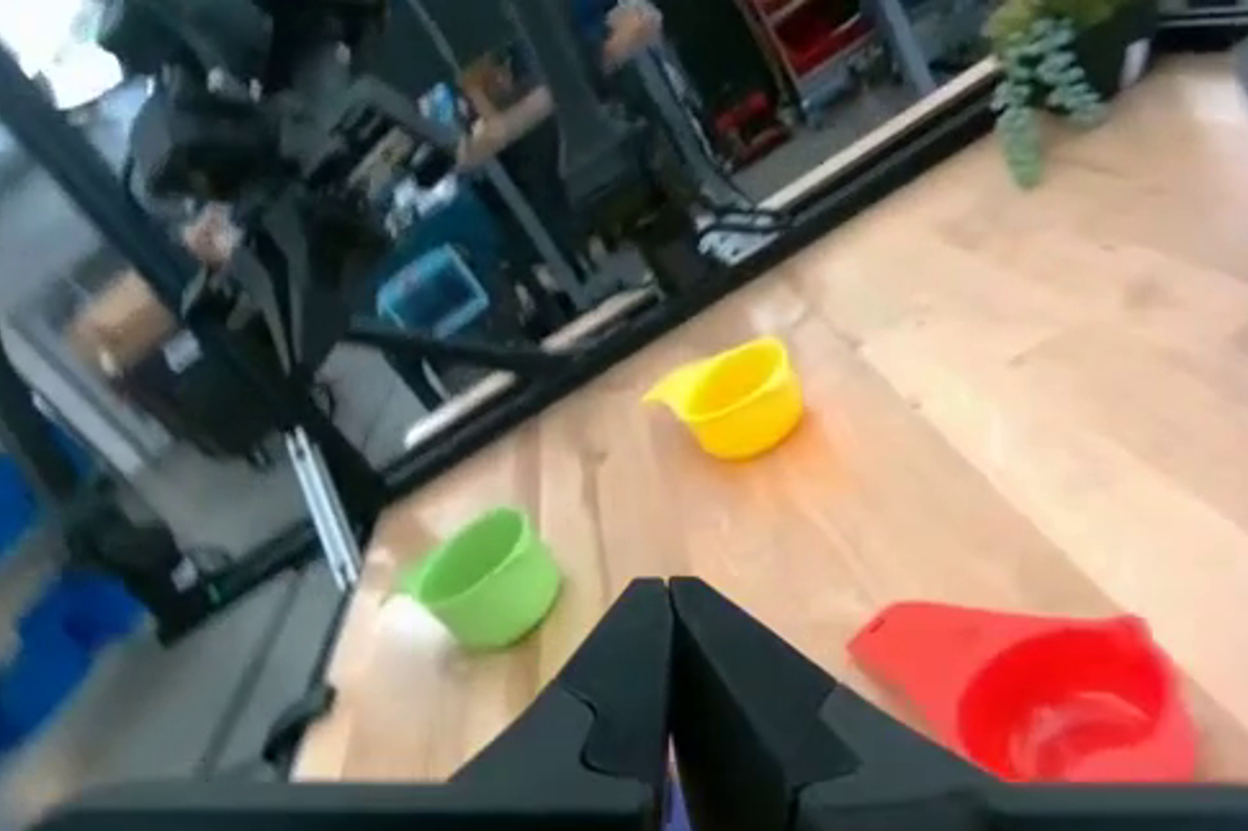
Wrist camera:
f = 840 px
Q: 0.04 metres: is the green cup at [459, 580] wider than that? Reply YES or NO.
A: YES
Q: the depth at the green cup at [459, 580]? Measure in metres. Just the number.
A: 0.494
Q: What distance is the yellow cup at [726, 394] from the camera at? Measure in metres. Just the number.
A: 0.488
